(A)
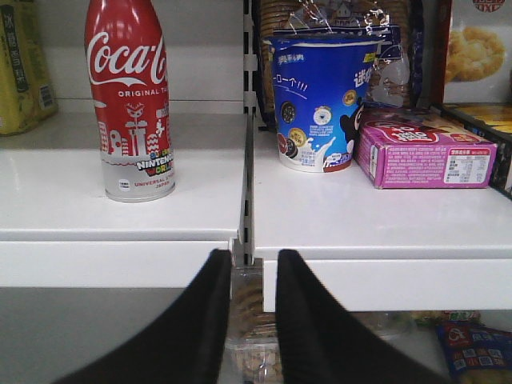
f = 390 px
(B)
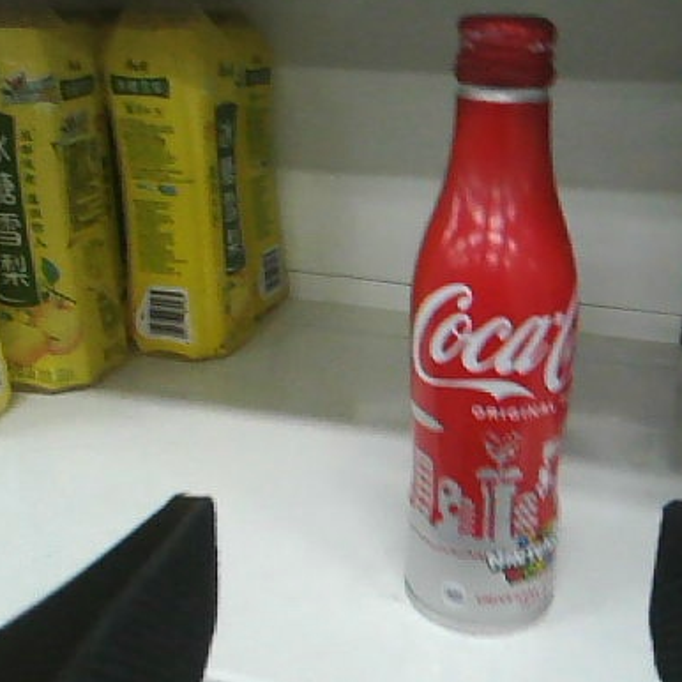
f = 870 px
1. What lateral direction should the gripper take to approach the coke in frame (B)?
right
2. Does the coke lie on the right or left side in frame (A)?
left
